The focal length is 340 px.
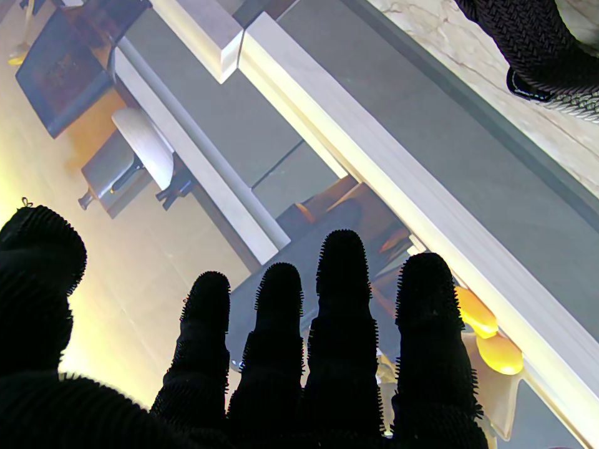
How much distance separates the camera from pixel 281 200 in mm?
400

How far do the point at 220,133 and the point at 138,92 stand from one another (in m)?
0.15

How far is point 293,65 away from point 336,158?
0.13 metres

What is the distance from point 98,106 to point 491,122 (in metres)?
0.50

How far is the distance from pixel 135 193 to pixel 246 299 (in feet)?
0.71

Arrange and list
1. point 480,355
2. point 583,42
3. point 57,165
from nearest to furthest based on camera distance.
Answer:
point 583,42
point 480,355
point 57,165

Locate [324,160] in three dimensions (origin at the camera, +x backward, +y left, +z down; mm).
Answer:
(-394, -27, -72)

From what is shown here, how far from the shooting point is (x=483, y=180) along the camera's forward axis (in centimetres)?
36.0

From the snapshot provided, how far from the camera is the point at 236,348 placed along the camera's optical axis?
0.39 m

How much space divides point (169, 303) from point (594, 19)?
440mm

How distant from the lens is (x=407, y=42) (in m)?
0.39

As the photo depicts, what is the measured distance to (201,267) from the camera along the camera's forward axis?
16.26 inches

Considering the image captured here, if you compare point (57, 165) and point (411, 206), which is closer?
point (411, 206)

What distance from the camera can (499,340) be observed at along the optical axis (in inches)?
13.28

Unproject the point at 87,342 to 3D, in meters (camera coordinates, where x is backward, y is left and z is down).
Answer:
(-0.441, 0.296, 0.165)

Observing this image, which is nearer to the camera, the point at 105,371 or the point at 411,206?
the point at 411,206

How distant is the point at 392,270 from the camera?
36.4 centimetres

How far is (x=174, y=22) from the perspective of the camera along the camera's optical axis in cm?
45.9

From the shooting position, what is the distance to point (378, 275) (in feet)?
1.20

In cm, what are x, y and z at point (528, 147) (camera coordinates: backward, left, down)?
(-35.5, -21.8, -7.4)

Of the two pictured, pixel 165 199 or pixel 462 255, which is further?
pixel 165 199

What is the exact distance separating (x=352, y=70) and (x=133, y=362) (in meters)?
0.45

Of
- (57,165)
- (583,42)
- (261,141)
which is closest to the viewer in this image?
(583,42)
